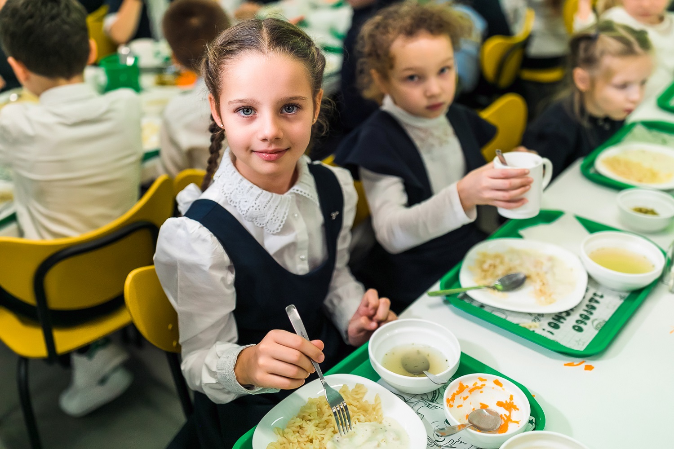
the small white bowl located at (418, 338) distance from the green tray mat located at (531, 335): 0.17 meters
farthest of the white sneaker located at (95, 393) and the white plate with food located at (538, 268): The white sneaker
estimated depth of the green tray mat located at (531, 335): 1.17 meters
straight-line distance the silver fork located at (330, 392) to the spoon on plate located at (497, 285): 0.36 meters
